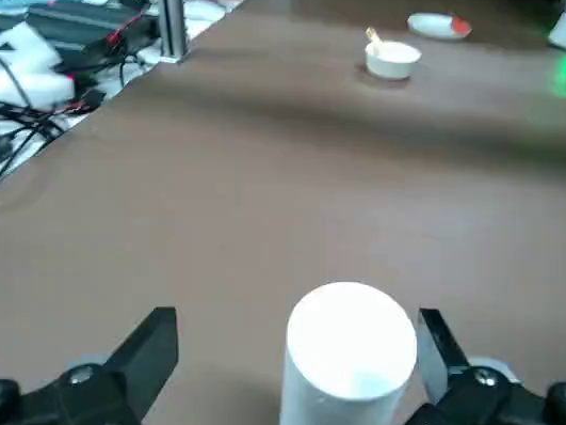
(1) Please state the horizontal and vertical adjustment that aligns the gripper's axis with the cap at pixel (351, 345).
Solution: You'd move 0.021 metres right and 0.024 metres down.
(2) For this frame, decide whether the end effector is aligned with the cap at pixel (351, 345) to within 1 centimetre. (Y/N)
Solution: N
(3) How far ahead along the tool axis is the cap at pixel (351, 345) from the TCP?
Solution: Estimated 0.020 metres.
